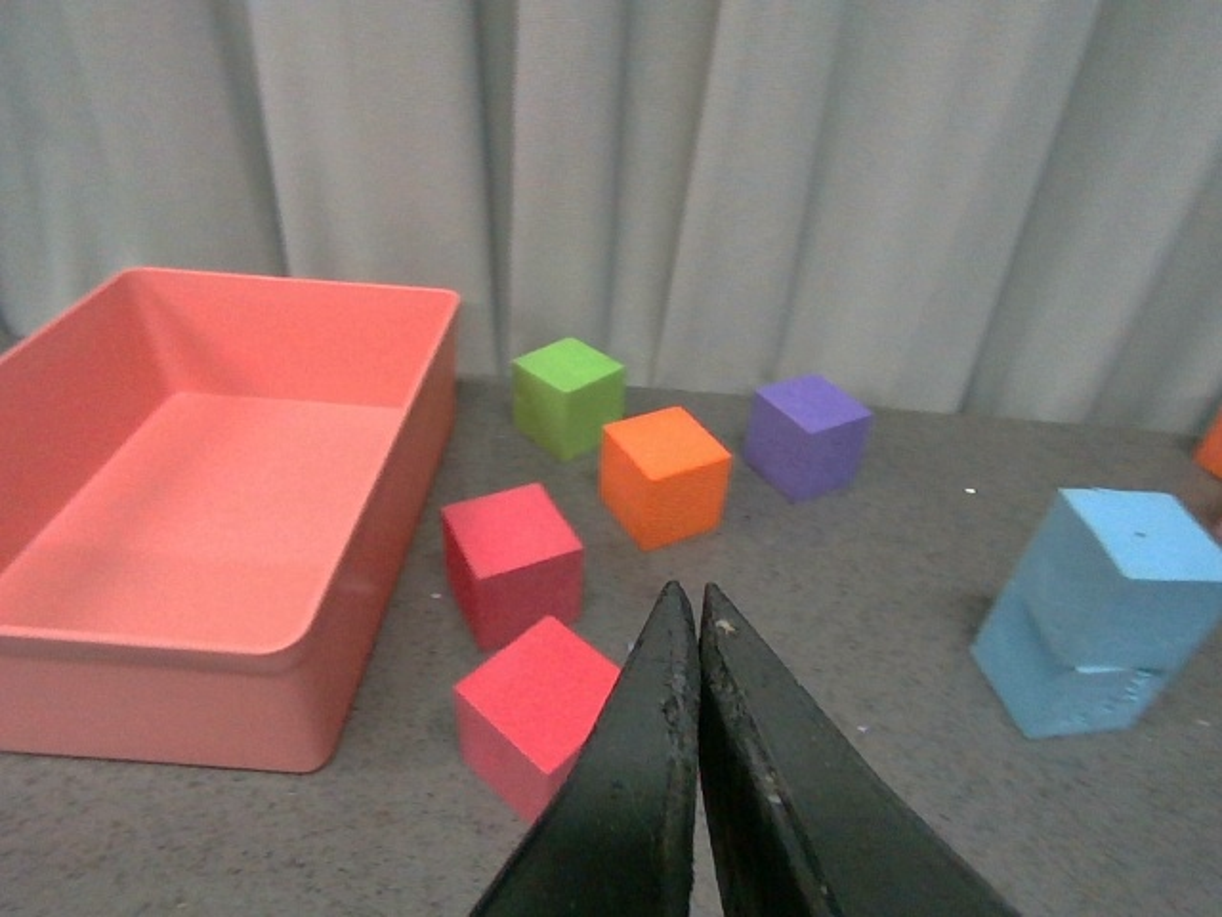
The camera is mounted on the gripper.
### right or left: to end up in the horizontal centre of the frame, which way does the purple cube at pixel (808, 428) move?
left

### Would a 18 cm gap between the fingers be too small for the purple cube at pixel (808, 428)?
no

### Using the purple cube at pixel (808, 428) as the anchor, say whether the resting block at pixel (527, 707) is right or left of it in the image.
left

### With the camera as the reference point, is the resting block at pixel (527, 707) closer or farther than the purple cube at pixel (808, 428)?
closer

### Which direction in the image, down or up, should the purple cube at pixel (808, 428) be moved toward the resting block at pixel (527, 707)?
down

